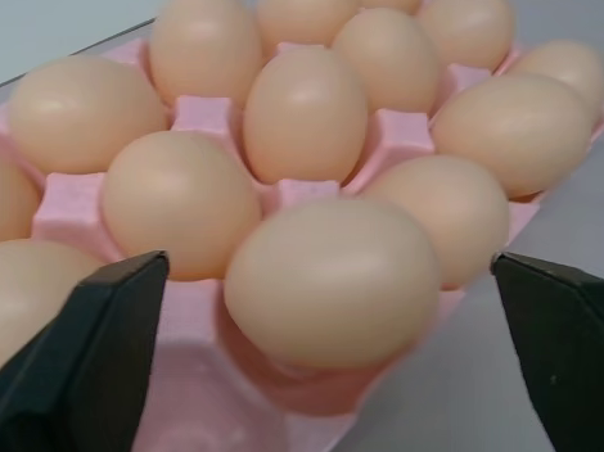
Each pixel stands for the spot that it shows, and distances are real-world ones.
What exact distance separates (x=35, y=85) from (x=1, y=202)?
0.034 metres

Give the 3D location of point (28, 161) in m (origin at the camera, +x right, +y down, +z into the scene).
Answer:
(-0.073, -0.018, 0.133)

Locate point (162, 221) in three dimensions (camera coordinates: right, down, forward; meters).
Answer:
(-0.033, -0.001, 0.120)

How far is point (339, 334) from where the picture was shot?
0.101 m

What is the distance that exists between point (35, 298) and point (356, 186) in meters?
0.095

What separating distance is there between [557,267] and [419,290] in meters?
0.026

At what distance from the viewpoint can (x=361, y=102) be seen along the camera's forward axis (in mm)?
157

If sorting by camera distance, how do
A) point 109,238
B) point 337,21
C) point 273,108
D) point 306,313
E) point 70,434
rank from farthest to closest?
1. point 337,21
2. point 273,108
3. point 109,238
4. point 306,313
5. point 70,434

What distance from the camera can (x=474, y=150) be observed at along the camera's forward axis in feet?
0.506

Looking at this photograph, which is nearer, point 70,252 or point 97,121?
point 70,252

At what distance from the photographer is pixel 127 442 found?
0.245 feet

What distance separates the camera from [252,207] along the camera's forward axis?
5.33 inches

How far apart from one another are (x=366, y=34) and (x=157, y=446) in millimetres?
139

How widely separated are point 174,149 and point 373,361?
69mm

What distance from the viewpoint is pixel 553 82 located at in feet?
0.535

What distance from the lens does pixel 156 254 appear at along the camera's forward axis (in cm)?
9.8

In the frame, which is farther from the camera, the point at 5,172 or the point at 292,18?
the point at 292,18

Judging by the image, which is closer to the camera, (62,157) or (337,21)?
(62,157)

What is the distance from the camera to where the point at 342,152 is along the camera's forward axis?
5.95 inches

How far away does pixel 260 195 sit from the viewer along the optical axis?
14.5cm

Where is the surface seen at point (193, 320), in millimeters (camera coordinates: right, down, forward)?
(-25, 22, 115)

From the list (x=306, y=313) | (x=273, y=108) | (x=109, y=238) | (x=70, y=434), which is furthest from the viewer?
(x=273, y=108)

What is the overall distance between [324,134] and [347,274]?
61 millimetres
